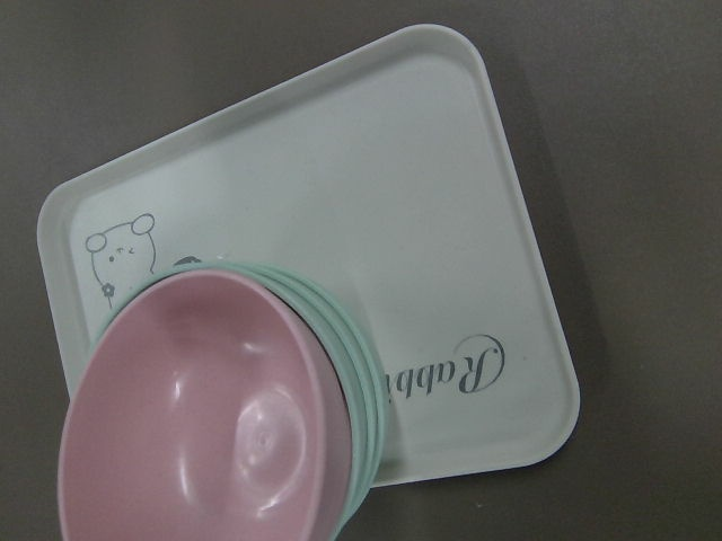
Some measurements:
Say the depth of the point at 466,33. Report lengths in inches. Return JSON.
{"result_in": 10.3}

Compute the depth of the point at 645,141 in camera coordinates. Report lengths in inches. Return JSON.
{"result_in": 9.3}

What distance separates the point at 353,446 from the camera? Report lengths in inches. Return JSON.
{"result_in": 7.5}

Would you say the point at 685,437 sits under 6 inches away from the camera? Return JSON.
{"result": false}

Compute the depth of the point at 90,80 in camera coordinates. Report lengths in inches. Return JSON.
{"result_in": 13.8}

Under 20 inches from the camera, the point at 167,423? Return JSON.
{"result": true}

